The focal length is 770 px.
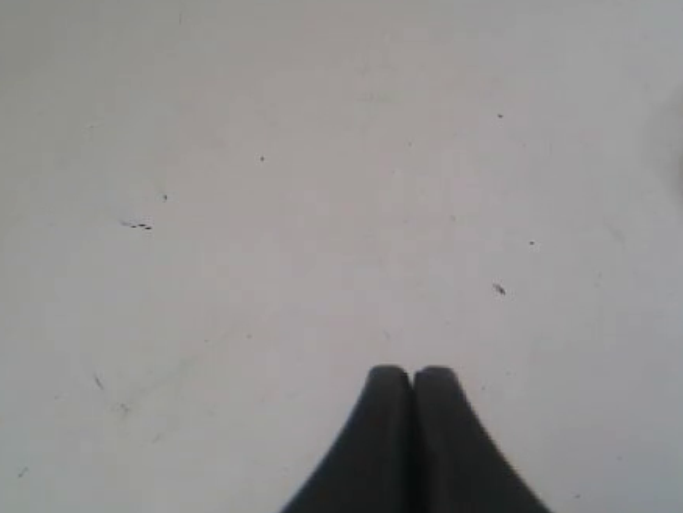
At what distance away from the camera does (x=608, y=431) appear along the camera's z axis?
21.3 cm

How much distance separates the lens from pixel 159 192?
316mm

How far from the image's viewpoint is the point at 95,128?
353mm

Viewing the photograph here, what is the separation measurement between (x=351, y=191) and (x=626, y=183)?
0.329 feet

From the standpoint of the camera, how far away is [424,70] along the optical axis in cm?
32.6

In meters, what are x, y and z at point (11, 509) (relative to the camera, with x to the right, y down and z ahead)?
(-0.099, 0.076, 0.246)

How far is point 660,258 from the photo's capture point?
0.791 ft

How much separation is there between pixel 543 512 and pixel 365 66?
28.2 cm

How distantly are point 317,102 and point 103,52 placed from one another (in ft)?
0.427

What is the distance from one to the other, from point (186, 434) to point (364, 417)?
158mm

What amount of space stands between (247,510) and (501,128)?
0.165 metres

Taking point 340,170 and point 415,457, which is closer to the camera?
point 415,457

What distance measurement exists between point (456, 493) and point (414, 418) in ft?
0.057

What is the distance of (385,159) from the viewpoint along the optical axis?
29.8cm

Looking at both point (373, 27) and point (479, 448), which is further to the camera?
point (373, 27)

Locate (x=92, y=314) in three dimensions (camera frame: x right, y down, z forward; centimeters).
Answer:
(-8.8, 2.0, 28.6)

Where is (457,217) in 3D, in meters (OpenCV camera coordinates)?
(0.041, -0.014, 0.271)

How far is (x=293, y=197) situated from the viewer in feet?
0.973

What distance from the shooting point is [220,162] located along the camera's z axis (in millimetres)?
319

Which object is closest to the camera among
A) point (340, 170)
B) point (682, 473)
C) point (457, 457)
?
point (457, 457)

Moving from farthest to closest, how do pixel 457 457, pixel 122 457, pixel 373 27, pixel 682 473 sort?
pixel 373 27
pixel 122 457
pixel 682 473
pixel 457 457

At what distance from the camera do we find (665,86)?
11.26 inches

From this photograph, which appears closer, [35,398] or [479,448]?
[479,448]
